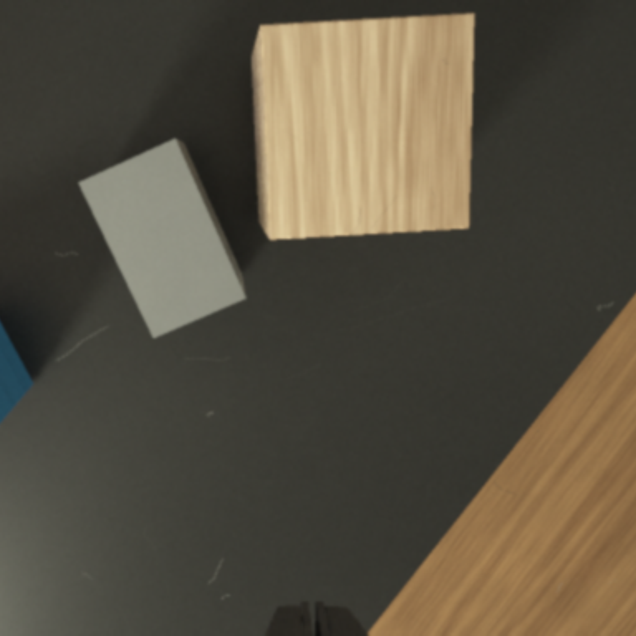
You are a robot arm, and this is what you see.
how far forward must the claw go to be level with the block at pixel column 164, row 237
9.9 cm.

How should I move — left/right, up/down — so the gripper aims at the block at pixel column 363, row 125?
Right 2.0 cm / up 7.7 cm.

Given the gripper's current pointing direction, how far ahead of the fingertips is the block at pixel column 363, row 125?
8.8 cm.

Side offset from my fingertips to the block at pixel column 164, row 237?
Left 3.2 cm.

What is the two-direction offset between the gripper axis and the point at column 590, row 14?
Right 9.9 cm / up 11.4 cm.

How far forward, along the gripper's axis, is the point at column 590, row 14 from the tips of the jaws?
14.2 cm.

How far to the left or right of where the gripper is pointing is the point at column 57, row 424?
Left 7.6 cm.

